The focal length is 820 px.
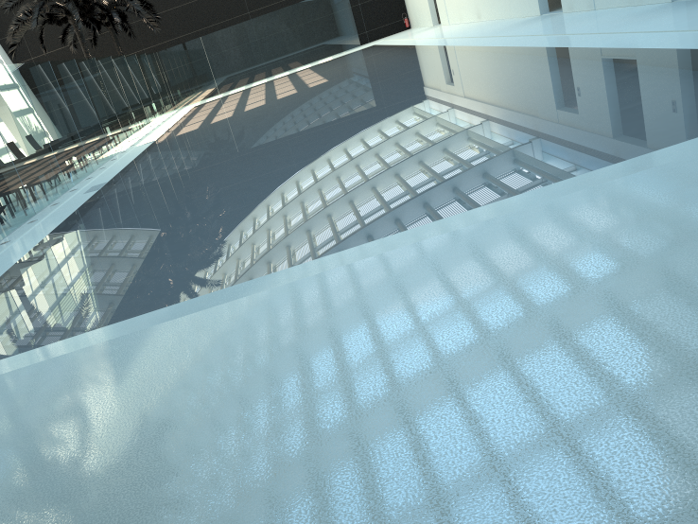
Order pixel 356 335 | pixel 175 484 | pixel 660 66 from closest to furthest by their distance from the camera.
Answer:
pixel 175 484 → pixel 356 335 → pixel 660 66

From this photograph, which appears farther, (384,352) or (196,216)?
(196,216)

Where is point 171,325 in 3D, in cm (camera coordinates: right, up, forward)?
(-121, -43, 561)

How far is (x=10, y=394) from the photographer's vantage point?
5.18m

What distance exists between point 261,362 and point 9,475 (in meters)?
1.41

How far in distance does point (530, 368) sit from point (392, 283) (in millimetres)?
1741

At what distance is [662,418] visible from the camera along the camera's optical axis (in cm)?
277

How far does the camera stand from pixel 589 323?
3690 mm

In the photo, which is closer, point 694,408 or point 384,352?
point 694,408

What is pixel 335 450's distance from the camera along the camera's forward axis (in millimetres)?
3192

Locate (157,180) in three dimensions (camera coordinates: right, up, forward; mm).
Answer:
(-3415, 1432, 15051)

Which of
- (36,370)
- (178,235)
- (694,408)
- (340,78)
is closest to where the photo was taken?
(694,408)

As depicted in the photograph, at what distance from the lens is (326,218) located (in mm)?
7613

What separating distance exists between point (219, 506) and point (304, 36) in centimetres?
3988

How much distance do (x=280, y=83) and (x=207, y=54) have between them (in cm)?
856

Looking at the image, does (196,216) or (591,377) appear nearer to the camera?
(591,377)

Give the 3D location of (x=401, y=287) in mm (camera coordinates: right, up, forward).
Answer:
(308, -152, 4949)

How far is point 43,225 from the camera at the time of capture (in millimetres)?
13792

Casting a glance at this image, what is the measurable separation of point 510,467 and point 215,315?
10.4 feet

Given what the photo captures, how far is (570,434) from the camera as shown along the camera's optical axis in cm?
283

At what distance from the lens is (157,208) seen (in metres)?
11.6

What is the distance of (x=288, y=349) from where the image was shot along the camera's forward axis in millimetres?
4476

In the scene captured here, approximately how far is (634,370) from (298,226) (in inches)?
190
